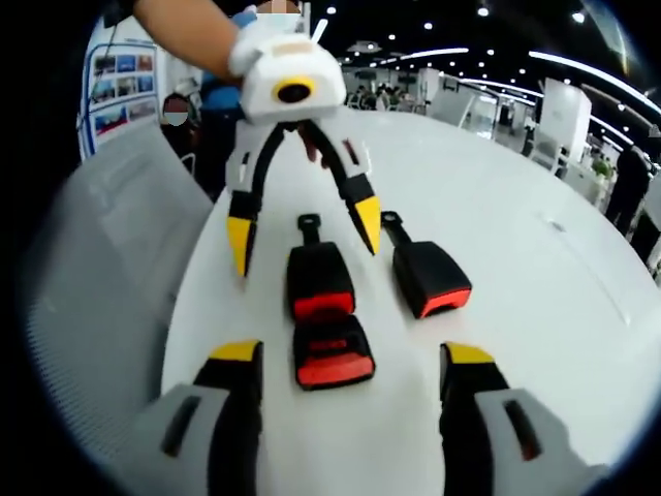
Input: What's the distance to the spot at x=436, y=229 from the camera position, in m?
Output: 0.26 metres, roughly.
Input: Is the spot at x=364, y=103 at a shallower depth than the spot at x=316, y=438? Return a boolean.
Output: false
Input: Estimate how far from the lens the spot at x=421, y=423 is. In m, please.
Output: Depth: 0.11 metres.
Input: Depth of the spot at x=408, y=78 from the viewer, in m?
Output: Roughly 4.01 metres from the viewpoint.
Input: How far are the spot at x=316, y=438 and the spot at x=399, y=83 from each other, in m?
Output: Best guess: 6.21 metres.
